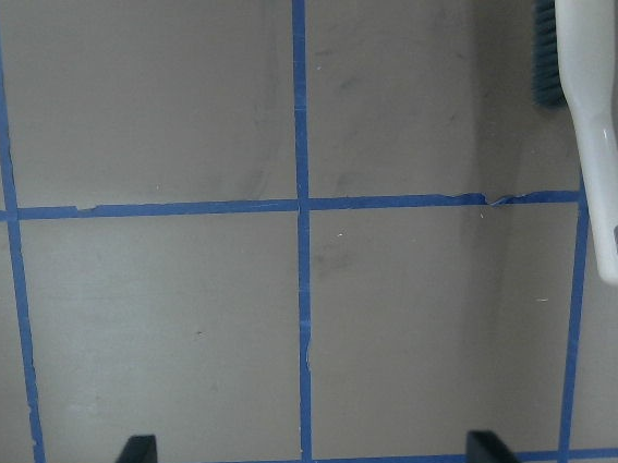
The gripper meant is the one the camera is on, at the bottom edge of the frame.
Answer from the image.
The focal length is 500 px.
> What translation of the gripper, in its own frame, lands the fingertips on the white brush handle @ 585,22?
8.1in to the right, then 8.2in up, then 8.2in forward
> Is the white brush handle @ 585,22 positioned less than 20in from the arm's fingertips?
Yes
